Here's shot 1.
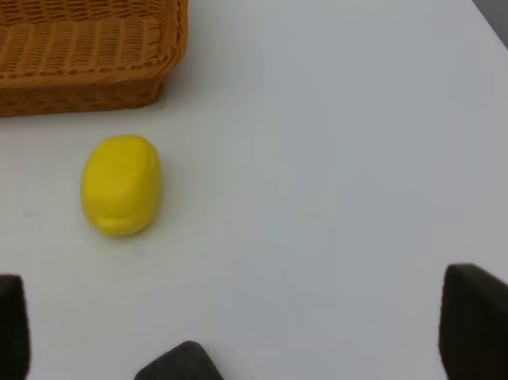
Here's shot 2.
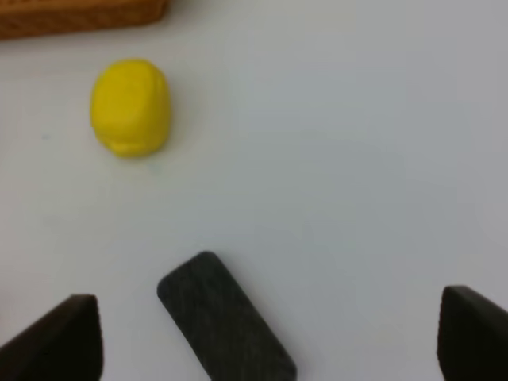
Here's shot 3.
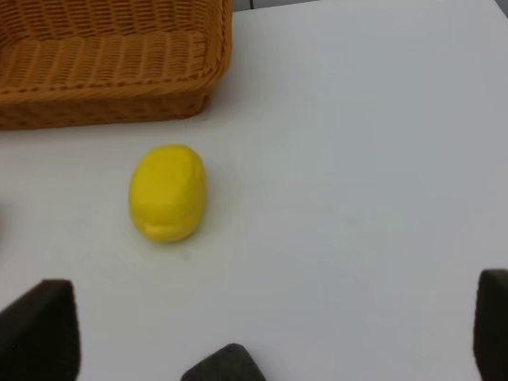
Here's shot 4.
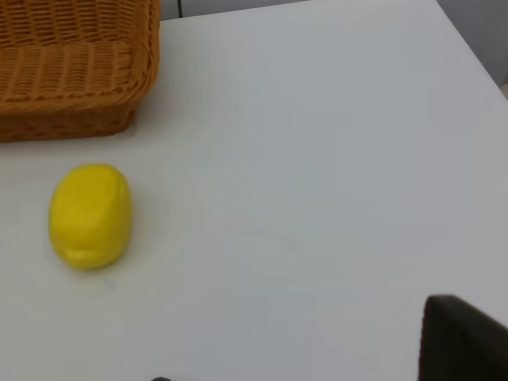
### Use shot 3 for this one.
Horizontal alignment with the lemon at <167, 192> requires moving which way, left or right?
left

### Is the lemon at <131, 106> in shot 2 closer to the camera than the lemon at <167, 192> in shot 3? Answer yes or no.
Yes

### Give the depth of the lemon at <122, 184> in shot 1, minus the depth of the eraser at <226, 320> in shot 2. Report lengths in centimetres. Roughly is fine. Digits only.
10

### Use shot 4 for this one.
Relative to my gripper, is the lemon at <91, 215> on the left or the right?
left

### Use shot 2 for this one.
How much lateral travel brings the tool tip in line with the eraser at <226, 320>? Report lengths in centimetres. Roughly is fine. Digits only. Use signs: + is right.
-2

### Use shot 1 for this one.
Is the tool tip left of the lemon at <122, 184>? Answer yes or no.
No

